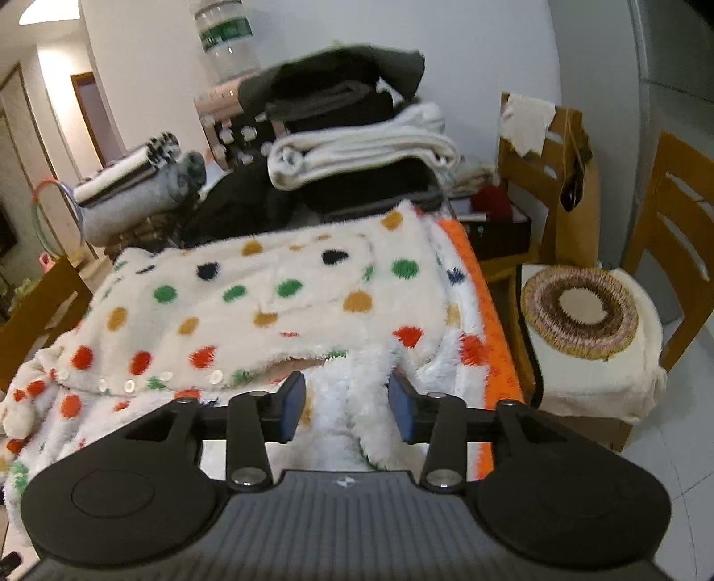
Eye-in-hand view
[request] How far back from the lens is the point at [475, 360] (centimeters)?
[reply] The depth is 28.2 centimeters.
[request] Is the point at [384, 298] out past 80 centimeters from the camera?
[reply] No.
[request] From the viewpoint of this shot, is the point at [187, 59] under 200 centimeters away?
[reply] Yes.
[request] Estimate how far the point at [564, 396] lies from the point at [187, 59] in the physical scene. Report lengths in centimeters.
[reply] Roughly 161.5 centimeters in a straight line.
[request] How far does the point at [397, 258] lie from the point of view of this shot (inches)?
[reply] Approximately 16.4 inches.
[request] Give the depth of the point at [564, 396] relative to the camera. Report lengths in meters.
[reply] Close to 0.584 meters.
